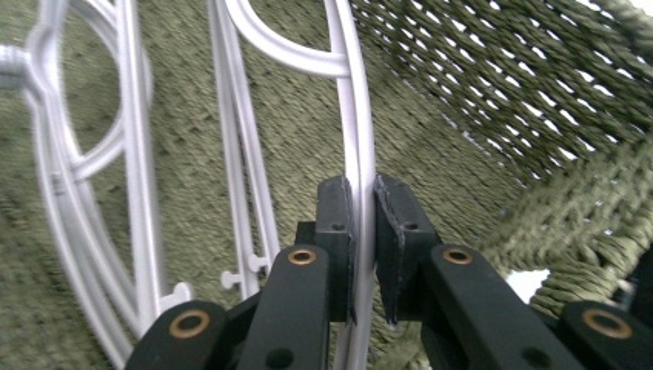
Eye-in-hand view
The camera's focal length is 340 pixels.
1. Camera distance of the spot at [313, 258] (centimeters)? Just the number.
7.2
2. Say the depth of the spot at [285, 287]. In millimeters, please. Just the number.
63
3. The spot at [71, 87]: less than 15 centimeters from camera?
no
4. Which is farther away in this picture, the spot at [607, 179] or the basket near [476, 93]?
basket near [476, 93]
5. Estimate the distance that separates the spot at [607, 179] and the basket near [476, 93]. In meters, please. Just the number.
0.089
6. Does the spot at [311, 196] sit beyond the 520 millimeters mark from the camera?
no
